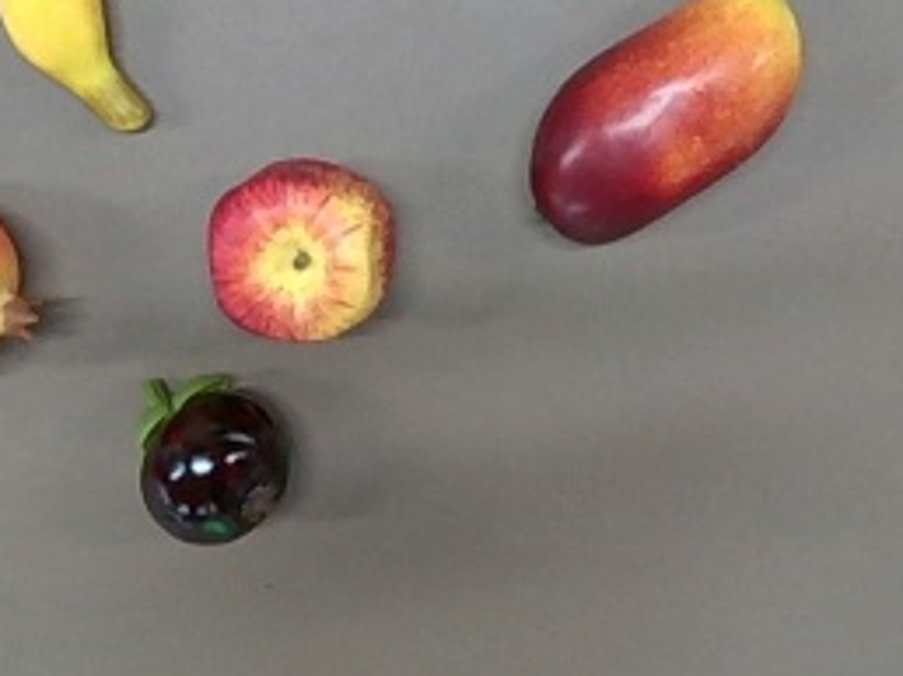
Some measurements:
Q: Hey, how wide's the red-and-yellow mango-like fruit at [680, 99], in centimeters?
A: ~6.3 cm
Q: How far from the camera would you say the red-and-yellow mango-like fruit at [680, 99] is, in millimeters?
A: ~494 mm
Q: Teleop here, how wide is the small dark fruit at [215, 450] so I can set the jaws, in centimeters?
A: ~5.5 cm
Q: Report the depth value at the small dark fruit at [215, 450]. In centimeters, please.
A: ~52.4 cm
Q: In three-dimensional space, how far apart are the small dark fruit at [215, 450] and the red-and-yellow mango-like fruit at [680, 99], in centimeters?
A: ~22.1 cm
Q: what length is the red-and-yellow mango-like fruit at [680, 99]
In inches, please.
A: ~4.6 in
